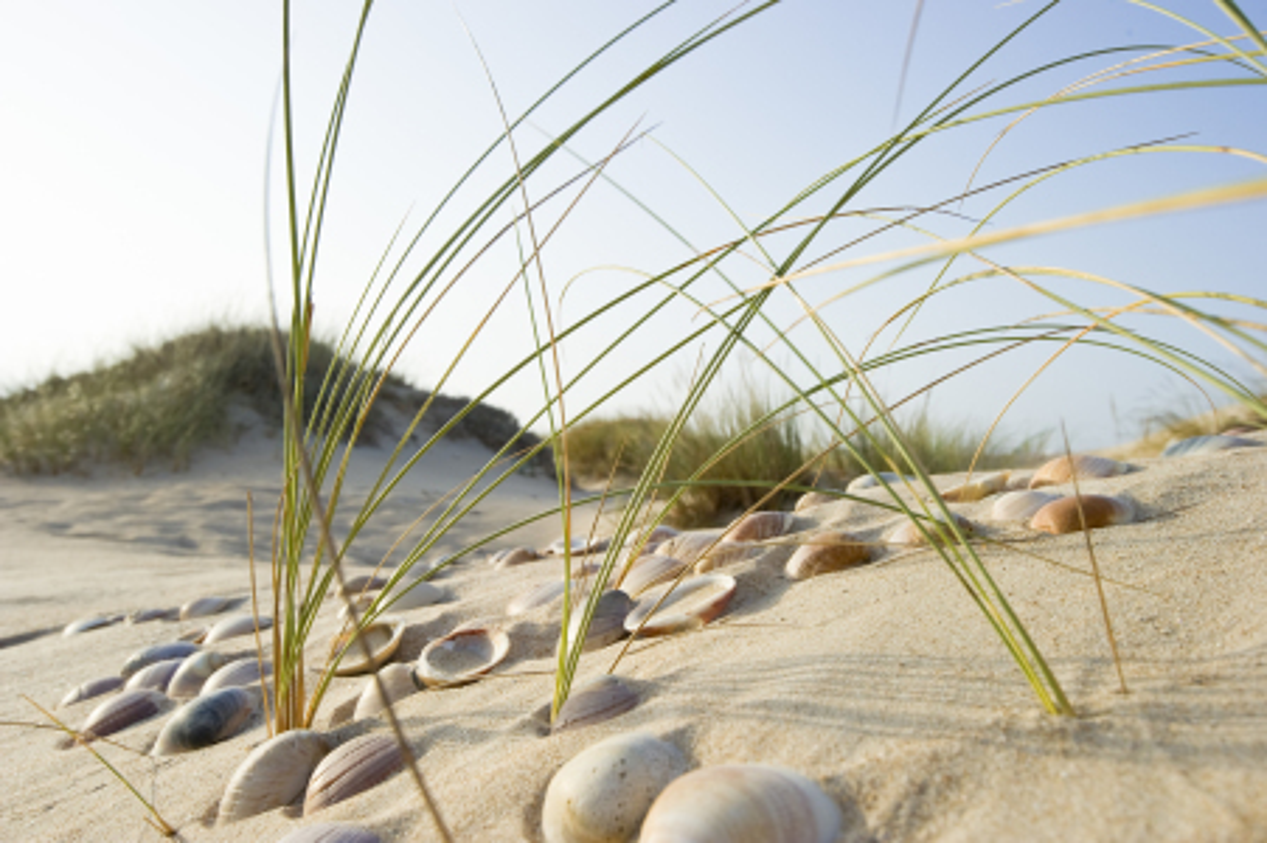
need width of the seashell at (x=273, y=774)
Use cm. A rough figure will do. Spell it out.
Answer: four centimetres
